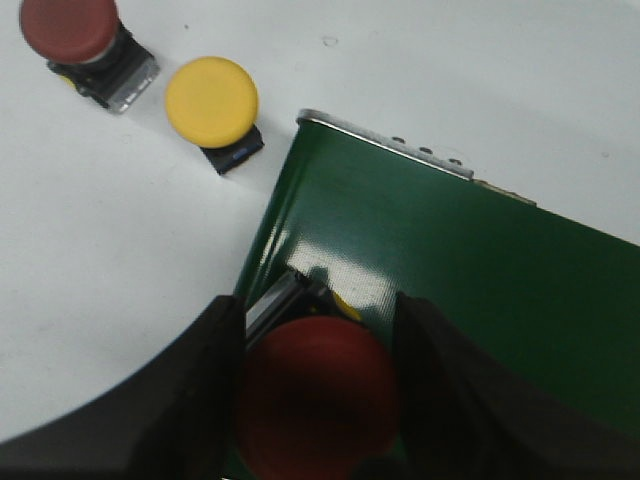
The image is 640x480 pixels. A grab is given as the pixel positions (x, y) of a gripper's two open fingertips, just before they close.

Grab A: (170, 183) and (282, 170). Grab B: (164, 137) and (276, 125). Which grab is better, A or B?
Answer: B

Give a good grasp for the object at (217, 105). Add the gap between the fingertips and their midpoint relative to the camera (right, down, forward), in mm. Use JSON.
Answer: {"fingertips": [[156, 141], [280, 100]], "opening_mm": 61, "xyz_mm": [-48, -46, 232]}

